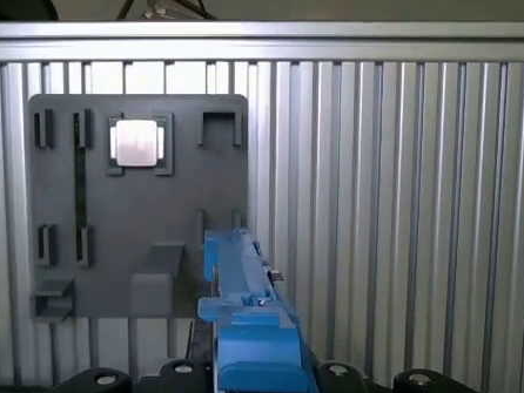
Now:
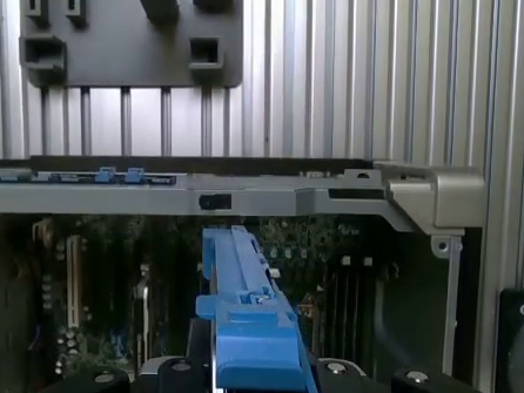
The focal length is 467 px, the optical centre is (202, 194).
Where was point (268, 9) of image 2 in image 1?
[272, 244]
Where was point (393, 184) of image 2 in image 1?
out of view
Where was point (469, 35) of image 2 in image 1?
[469, 265]
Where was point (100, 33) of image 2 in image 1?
[107, 268]
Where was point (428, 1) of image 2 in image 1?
[428, 233]
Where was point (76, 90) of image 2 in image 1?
[85, 322]
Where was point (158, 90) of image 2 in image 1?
[164, 322]
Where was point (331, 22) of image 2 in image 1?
[334, 255]
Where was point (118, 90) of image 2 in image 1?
[125, 322]
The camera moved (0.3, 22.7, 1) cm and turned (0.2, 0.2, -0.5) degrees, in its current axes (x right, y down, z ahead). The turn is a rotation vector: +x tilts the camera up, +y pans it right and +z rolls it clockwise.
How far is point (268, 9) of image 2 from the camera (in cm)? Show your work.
Same point in image 1: (272, 244)
Lens distortion: small
With the camera's turn undone = (272, 244) rotated by (-0.2, -0.2, 0.5) degrees = (270, 246)
Parallax in y = 246 − 9 = 237 px
Pixels from centre = 246 − 194 = 52 px
Depth = (focal length × move down − pixels from centre × move ahead) ÷ parallax = (467 × 22.7 − 52 × 1) ÷ 237 = (10600.9 − 52) ÷ 237 = 10548.9 ÷ 237 = 44.5 cm
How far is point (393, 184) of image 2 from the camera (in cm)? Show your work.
Same point in image 1: out of view, so can't triangulate
Depth ≈ 29.6 cm
